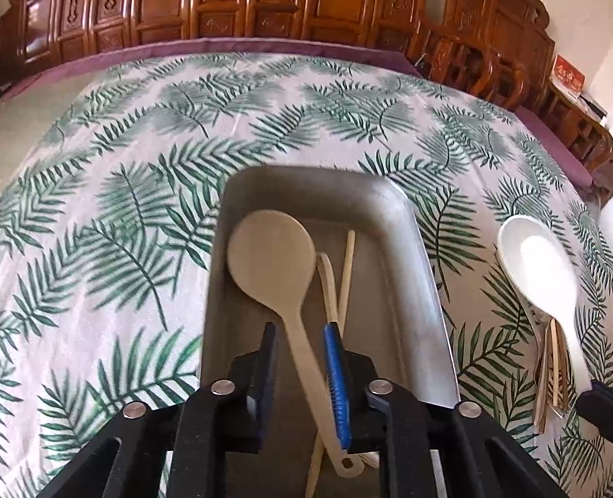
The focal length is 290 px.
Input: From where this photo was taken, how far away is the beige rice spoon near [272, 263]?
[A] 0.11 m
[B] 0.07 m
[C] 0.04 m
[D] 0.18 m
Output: [D]
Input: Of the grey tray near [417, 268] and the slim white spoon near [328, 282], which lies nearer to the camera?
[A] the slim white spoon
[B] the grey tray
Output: [B]
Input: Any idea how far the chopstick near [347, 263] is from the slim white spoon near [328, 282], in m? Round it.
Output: 0.02 m
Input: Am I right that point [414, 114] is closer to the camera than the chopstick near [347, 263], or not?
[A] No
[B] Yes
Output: [A]
